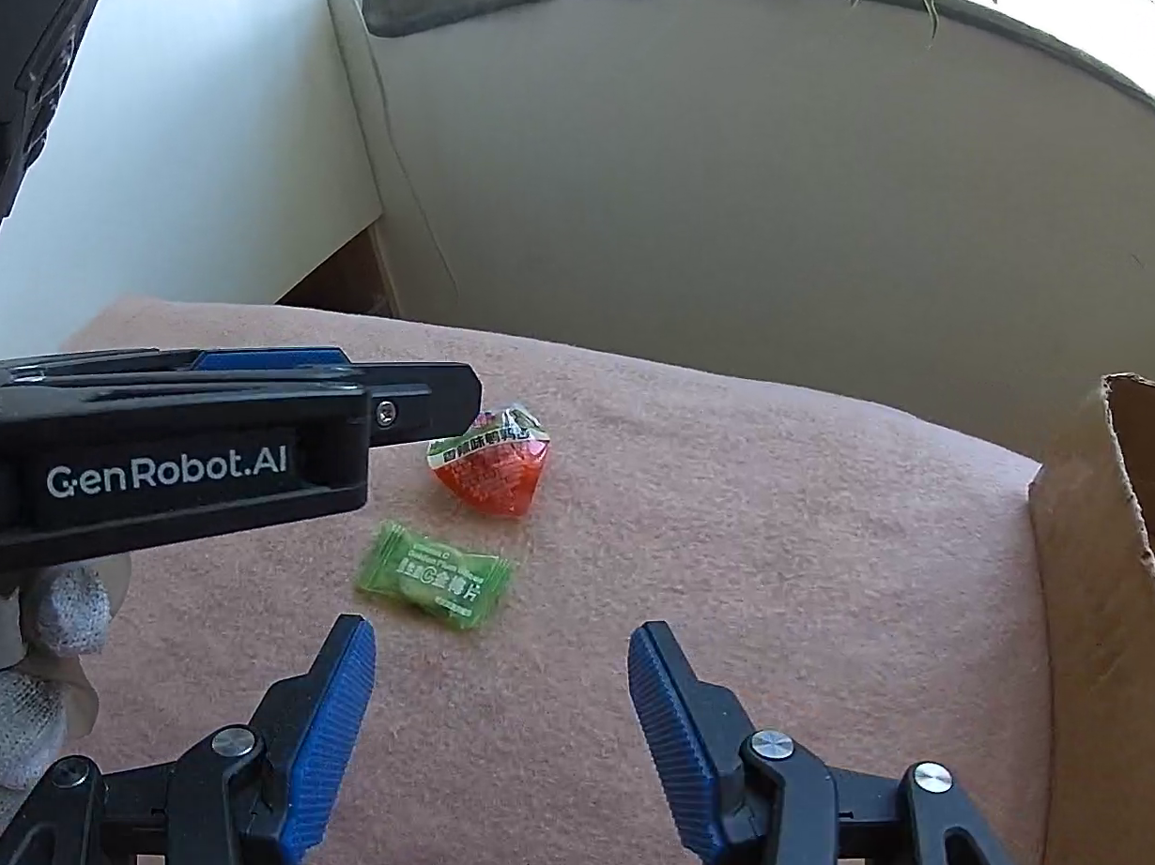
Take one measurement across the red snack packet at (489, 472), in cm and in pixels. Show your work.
Real size ≈ 3.6 cm
Edge pixels: (454, 495), (548, 435)
Size in the image = √((548 - 454)² + (495 - 435)²) = 112 px
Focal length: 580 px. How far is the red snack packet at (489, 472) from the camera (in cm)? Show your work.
Distance = focal length · real size / size in the image = 580 · 3.6 / 112 = 18.6 cm
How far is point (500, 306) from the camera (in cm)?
73.1
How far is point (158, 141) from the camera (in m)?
0.391
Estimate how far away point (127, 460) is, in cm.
6.1
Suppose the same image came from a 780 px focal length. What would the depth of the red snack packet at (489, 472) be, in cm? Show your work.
Distance = focal length · real size / size in the image = 780 · 3.6 / 112 = 25.1 cm
